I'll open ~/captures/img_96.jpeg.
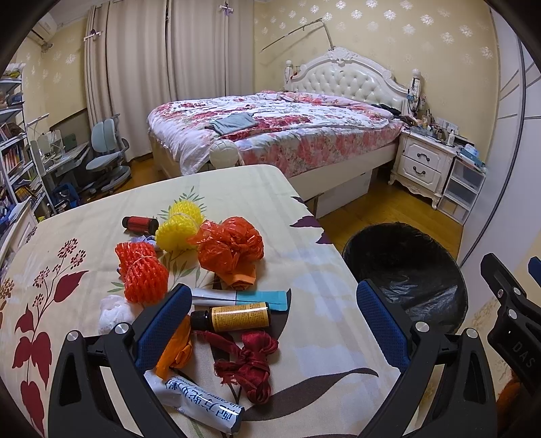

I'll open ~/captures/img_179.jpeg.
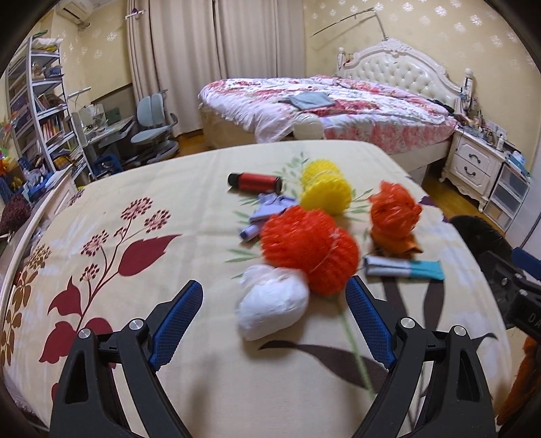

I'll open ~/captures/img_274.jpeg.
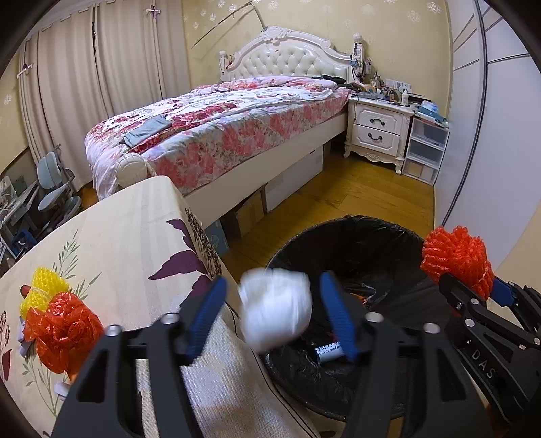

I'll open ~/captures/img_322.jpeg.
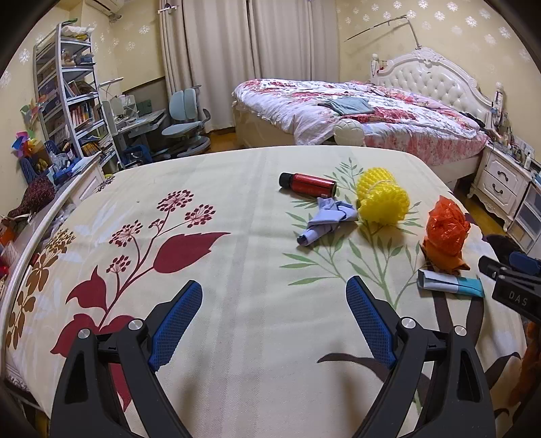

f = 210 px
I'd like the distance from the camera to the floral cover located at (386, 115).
About 0.643m
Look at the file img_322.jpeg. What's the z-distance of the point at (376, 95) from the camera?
About 1.196m
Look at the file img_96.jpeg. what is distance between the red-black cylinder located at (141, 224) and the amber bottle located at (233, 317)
About 0.203m
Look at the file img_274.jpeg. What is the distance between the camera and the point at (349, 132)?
About 1.514m
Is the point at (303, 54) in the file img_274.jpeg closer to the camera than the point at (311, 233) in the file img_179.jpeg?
No
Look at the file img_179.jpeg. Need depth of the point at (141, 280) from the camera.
About 0.172m
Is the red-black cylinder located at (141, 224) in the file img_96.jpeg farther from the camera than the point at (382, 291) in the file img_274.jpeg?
No
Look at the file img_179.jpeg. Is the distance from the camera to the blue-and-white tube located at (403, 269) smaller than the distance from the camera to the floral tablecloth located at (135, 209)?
Yes
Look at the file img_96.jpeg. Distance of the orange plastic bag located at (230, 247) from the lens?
About 0.198m
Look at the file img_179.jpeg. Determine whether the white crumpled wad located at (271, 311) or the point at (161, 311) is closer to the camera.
The point at (161, 311)
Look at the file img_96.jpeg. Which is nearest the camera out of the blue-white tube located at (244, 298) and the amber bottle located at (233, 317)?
The amber bottle
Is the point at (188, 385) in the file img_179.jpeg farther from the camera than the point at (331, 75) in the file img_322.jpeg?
No
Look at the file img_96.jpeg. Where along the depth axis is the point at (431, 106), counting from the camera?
About 1.309m
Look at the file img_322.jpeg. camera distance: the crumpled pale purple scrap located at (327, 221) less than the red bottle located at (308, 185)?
Yes
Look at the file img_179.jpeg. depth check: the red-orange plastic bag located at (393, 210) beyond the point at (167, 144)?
No
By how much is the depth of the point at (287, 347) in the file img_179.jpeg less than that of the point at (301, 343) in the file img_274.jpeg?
0.112m
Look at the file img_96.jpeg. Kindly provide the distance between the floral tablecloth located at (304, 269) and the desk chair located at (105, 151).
About 2.642m
